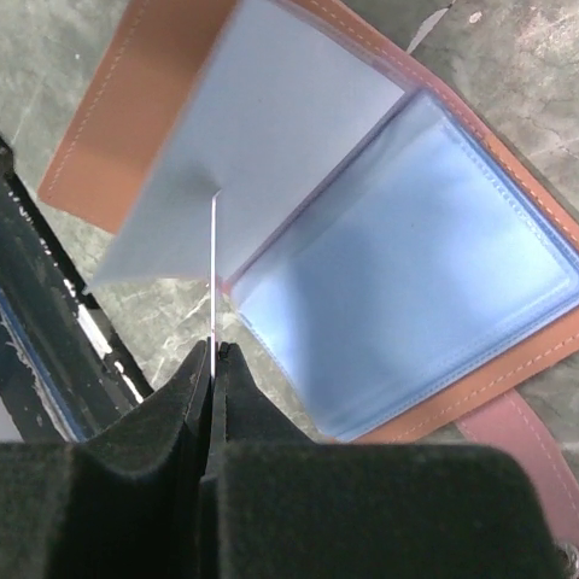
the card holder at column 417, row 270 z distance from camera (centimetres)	15.4
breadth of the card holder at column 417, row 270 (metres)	0.096
